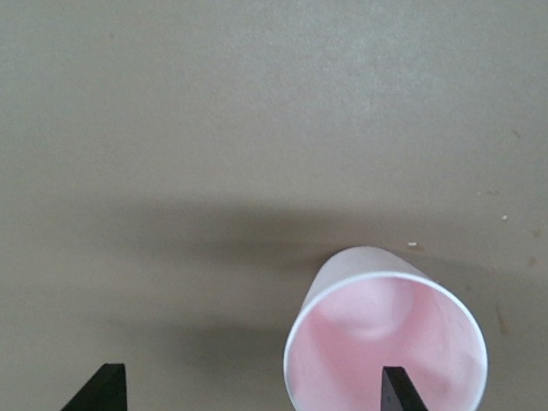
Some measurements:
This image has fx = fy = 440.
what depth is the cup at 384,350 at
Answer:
About 23.0 cm.
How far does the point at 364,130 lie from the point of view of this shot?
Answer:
About 22.8 cm.
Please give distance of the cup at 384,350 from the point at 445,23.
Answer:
About 17.2 cm.
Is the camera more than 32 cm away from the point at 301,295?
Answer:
No.
